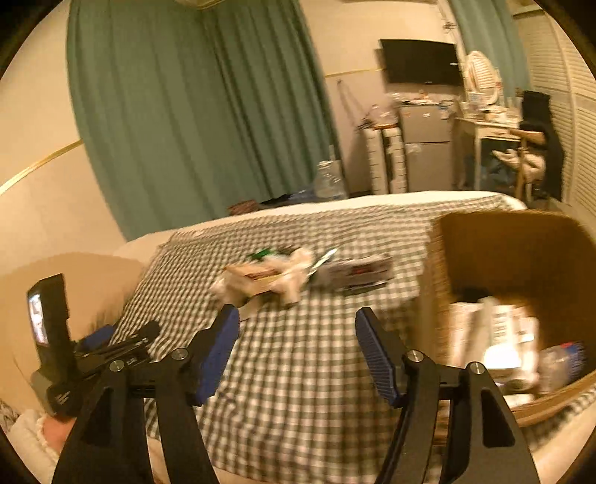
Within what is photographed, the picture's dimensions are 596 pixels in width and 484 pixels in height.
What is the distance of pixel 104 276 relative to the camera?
46.7 centimetres

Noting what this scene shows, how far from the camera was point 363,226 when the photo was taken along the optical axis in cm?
49.8

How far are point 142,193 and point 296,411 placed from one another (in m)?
1.26

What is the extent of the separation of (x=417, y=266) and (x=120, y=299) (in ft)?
2.33

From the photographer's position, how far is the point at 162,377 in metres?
0.06

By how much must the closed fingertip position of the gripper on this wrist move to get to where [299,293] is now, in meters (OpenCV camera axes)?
(0.002, 0.036, 0.251)

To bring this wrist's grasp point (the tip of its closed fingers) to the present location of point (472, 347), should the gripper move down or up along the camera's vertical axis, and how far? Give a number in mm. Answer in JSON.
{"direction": "down", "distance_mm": 52}

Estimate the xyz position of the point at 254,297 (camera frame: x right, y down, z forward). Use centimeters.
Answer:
(-7.4, 8.4, 39.2)

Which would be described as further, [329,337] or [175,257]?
[175,257]

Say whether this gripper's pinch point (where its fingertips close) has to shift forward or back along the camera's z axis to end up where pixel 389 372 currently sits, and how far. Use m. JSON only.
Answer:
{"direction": "back", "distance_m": 0.056}

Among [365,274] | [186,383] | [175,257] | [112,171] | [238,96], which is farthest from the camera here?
[238,96]

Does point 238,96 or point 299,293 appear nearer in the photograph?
point 299,293

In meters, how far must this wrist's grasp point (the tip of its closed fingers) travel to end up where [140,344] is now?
0.16

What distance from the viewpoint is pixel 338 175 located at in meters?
1.66

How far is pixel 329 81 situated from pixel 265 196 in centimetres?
135.6

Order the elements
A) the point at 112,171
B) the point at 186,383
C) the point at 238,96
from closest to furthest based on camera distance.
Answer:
the point at 186,383
the point at 112,171
the point at 238,96

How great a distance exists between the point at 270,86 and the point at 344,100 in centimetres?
69.8

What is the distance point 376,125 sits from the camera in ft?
4.77

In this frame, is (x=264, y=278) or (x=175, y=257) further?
(x=175, y=257)

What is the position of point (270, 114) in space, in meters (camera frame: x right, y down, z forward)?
(-0.257, -1.287, 1.916)

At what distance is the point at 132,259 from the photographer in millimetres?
615

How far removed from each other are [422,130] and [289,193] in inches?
57.06

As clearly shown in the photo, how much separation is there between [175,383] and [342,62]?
222.2 centimetres

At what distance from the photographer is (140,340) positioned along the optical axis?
167 mm

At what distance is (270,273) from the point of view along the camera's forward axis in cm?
39.1

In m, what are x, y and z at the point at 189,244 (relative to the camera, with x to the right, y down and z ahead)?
(-0.343, -0.017, 0.672)

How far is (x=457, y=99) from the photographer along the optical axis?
4.334 ft
